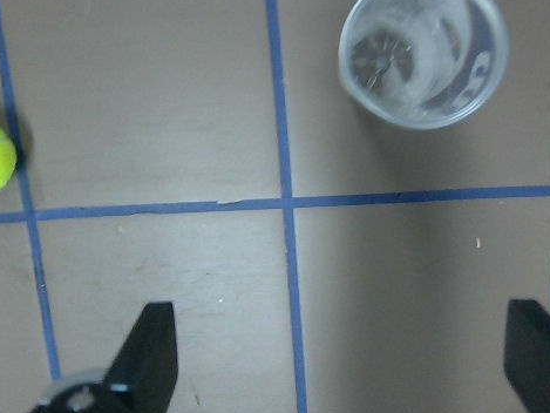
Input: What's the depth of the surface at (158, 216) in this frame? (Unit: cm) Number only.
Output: 50.9
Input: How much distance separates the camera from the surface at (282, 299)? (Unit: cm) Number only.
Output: 51.8
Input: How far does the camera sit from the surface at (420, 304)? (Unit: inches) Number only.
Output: 19.9
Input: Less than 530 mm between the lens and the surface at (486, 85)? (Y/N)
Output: Y
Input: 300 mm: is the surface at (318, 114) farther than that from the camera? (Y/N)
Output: Y
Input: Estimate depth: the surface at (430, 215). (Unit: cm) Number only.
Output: 48.5
